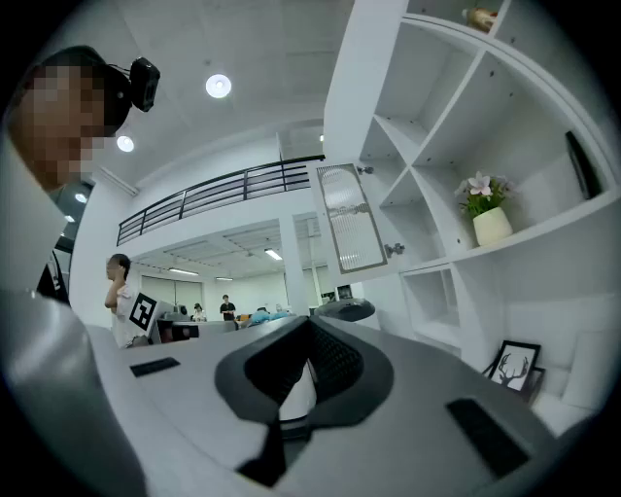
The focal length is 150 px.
Say which is nearer to the lens: the cabinet door near [350, 231] or the surface at [231, 288]. cabinet door near [350, 231]
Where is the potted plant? The potted plant is on a shelf of the white unit.
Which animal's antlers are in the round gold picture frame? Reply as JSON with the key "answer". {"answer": "The frame isn't round and gold; it is rectangular and black, and its picture shows what looks like a deer's antlers."}
What's the depth of the surface at [393, 247] in this frame (centimetres)? Digits only. 60
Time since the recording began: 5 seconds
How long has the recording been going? 5 seconds
From where the camera stands, is the surface at [186, 183] or the surface at [263, 216] closer? surface at [263, 216]
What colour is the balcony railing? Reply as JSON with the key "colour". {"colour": "black"}
What's the distance to the surface at [431, 149] from the camera position (centimetres)? Digits only. 31
